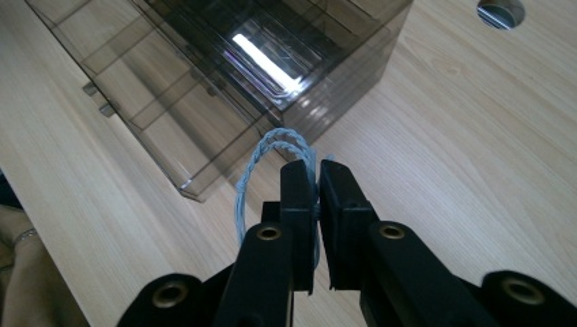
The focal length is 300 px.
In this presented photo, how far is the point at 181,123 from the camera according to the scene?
0.307m

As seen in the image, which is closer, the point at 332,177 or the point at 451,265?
the point at 332,177

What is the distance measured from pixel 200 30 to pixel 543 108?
1.206ft

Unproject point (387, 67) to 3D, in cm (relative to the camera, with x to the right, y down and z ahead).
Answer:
(10.5, -10.2, 31.3)

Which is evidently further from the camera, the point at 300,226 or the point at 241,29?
the point at 241,29

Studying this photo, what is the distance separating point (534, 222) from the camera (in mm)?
258

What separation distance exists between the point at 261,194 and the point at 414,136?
0.158 meters

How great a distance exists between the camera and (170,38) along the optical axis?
33.9 centimetres

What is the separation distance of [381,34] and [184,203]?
223 millimetres

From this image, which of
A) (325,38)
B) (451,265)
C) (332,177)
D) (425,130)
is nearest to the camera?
(332,177)

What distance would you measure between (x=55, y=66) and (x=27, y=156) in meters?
0.110

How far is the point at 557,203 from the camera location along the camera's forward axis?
0.857 feet

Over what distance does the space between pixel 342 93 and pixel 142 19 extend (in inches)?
10.62

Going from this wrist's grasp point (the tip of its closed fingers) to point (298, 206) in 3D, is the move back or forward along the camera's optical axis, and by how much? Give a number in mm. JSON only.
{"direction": "back", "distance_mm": 35}

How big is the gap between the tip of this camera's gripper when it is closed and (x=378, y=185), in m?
0.181

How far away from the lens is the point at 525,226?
0.844ft

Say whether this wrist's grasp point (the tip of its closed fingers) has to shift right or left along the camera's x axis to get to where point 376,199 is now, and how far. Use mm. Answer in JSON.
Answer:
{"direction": "right", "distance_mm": 72}

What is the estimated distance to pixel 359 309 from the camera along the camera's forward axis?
24.5 centimetres

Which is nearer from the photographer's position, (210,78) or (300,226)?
(300,226)

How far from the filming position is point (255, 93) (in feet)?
1.022

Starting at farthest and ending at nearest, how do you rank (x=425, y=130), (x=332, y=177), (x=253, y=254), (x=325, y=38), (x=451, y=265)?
(x=325, y=38), (x=425, y=130), (x=451, y=265), (x=332, y=177), (x=253, y=254)

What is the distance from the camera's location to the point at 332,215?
0.078 m

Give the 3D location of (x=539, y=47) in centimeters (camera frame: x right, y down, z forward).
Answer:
(26.4, -12.2, 30.9)

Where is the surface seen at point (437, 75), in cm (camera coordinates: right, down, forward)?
(15.6, -9.1, 30.6)

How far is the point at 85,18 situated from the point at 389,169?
39.8cm

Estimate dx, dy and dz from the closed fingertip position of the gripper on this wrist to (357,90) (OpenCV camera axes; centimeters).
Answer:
(5.4, -7.2, 15.6)

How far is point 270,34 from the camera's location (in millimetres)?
330
